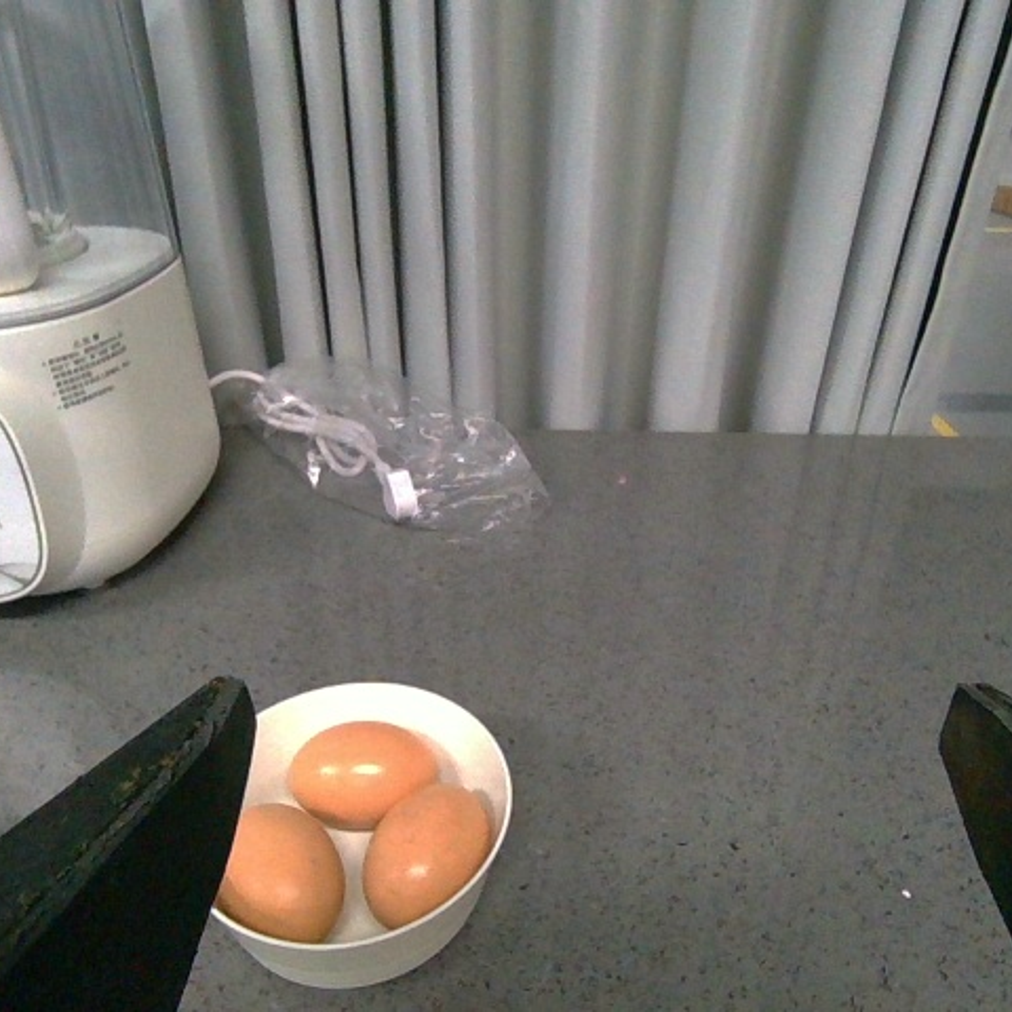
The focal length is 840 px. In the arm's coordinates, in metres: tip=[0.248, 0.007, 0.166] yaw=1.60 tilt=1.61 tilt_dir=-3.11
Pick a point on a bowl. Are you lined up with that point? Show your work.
Bowl: pixel (359, 954)
Where the gripper would land if lowered vertically: below the picture
Error right in the picture ≈ -0.061 m
Error up in the picture ≈ 0.093 m
Picture right, in the arm's axes = (cos(yaw), sin(yaw)) = (cos(1.60), sin(1.60)) = (-0.029, 1.000)
Picture up, in the arm's axes = (-sin(yaw), cos(yaw)) = (-1.000, -0.029)
Move = error right × picture right + error up × picture up = -0.061 × (-0.029, 1.000) + 0.093 × (-1.000, -0.029) = (-0.091, -0.064) m
Target = tip + move = (0.248, 0.007) + (-0.091, -0.064) = (0.157, -0.057) m
Distance to move = √((-0.091)² + (-0.064)²) = 0.111 m
Lined up (within 0.02 m)? 0.111 ≥ 0.02, so no
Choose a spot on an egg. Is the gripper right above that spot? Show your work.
Egg: pixel (285, 869)
Where the gripper would land if lowered vertically: below the picture
Error right in the picture ≈ -0.090 m
Error up in the picture ≈ 0.118 m
Picture right, in the arm's axes = (cos(yaw), sin(yaw)) = (cos(1.60), sin(1.60)) = (-0.029, 1.000)
Picture up, in the arm's axes = (-sin(yaw), cos(yaw)) = (-1.000, -0.029)
Move = error right × picture right + error up × picture up = -0.090 × (-0.029, 1.000) + 0.118 × (-1.000, -0.029) = (-0.115, -0.093) m
Target = tip + move = (0.248, 0.007) + (-0.115, -0.093) = (0.133, -0.086) m
Distance to move = √((-0.115)² + (-0.093)²) = 0.148 m
Lined up (within 0.02 m)? 0.148 ≥ 0.02, so no
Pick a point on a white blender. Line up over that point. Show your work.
White blender: pixel (28, 422)
Where the gripper would land if lowered vertically: below the picture
Error right in the picture ≈ -0.245 m
Error up in the picture ≈ 0.298 m
Picture right, in the arm's axes = (cos(yaw), sin(yaw)) = (cos(1.60), sin(1.60)) = (-0.029, 1.000)
Picture up, in the arm's axes = (-sin(yaw), cos(yaw)) = (-1.000, -0.029)
Move = error right × picture right + error up × picture up = -0.245 × (-0.029, 1.000) + 0.298 × (-1.000, -0.029) = (-0.291, -0.254) m
Target = tip + move = (0.248, 0.007) + (-0.291, -0.254) = (-0.043, -0.247) m
Distance to move = √((-0.291)² + (-0.254)²) = 0.386 m
Lined up to begin with (within 0.02 m)? 0.386 ≥ 0.02, so no
